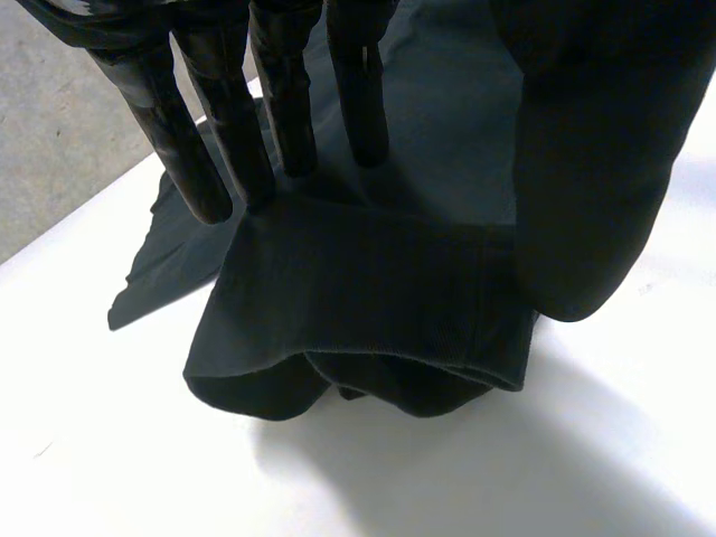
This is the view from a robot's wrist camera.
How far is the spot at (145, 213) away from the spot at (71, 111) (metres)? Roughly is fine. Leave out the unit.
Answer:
0.22
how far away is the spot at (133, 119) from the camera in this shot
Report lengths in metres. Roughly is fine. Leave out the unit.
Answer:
0.71
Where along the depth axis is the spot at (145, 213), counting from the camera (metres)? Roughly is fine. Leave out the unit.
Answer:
0.61
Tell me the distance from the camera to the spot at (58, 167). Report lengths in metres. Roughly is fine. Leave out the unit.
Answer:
0.68
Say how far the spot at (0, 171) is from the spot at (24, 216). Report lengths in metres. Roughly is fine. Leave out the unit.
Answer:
0.07
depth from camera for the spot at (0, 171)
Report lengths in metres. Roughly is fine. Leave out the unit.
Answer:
0.64
